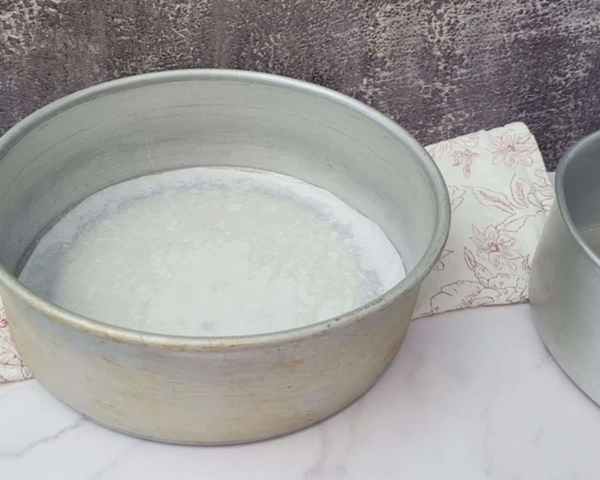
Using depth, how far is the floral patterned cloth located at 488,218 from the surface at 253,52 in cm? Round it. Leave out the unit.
16
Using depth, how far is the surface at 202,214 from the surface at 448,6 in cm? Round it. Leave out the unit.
18
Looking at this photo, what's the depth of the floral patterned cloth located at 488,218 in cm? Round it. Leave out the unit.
66
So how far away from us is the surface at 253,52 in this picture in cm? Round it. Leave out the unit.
66
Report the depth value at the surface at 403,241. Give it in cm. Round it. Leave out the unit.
62
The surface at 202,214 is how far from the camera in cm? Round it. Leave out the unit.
64
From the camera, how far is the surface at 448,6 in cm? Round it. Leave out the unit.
66
